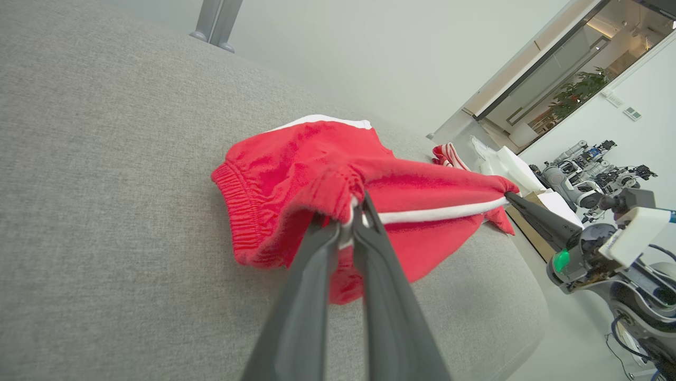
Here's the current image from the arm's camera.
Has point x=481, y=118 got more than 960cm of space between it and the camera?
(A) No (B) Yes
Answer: A
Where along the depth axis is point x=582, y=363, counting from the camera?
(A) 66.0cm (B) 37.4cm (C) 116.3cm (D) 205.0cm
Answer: C
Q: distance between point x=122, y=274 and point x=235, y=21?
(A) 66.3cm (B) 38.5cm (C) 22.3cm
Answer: A
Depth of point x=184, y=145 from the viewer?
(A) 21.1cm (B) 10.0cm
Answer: A
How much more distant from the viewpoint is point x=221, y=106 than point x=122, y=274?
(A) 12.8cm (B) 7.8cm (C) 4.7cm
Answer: A
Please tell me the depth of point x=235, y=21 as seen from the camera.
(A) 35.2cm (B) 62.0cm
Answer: B
